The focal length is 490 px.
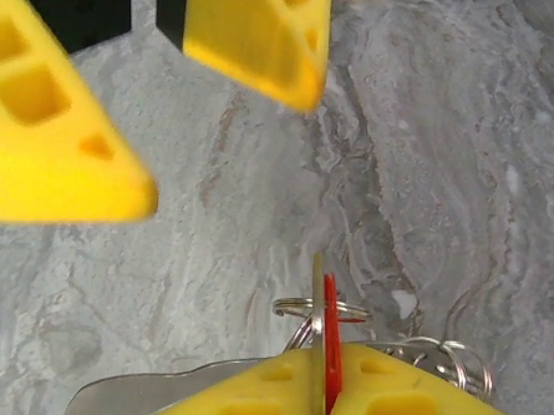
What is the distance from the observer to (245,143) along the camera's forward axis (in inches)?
16.00

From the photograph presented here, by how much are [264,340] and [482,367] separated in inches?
6.06

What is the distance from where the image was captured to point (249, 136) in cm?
41.2

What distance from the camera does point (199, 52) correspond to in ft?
0.536

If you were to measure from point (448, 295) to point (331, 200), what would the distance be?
11.6 centimetres

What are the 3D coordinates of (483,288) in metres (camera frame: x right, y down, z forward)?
(0.161, 0.063, 0.368)

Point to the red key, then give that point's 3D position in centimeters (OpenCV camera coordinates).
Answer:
[331,325], at (0.9, 2.0, 8.3)

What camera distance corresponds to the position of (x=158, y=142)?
0.392 metres

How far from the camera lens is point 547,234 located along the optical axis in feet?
1.334

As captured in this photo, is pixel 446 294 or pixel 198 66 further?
pixel 198 66

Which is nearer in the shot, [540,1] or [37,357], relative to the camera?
[37,357]

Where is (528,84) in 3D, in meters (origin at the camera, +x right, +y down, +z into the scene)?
(0.284, -0.139, 0.521)

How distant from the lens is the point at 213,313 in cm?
32.5

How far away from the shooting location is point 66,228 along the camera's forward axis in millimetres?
342

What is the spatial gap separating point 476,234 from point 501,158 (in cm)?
10.1

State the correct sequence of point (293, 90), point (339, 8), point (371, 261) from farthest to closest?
point (339, 8)
point (371, 261)
point (293, 90)

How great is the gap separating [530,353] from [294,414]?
13.40 inches

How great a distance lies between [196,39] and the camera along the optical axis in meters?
0.160
